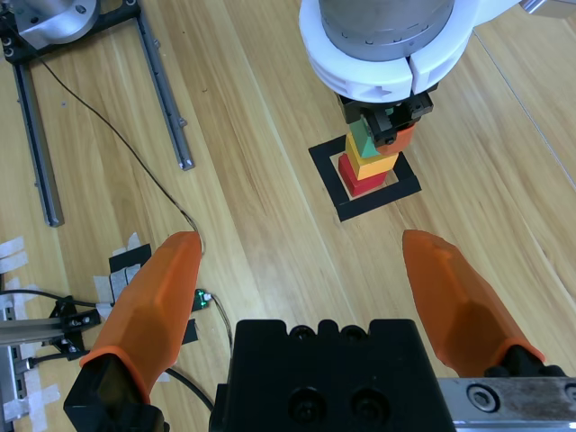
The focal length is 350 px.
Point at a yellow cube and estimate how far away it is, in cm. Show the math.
Location: (366, 166)
Endpoints: (346, 152), (386, 170)
Size in the image = √((386 - 346)² + (170 - 152)²) = 44 px
Real size ≈ 4.6 cm
Depth = focal length × real size / size in the image = 350 × 4.6 / 44 = 36.6 cm
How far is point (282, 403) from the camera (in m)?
0.065
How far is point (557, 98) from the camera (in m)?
0.417
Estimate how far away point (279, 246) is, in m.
0.419
